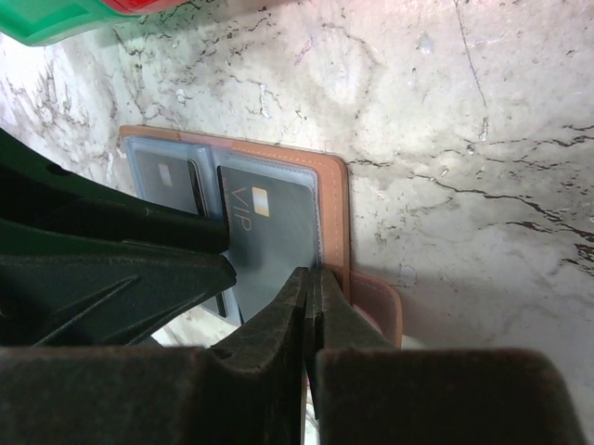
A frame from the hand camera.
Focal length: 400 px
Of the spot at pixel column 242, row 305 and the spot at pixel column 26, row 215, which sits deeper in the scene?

the spot at pixel column 242, row 305

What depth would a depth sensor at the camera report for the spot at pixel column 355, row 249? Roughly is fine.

5 in

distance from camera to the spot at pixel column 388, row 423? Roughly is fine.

1 in

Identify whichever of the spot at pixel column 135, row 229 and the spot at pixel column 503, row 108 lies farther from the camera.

the spot at pixel column 135, row 229

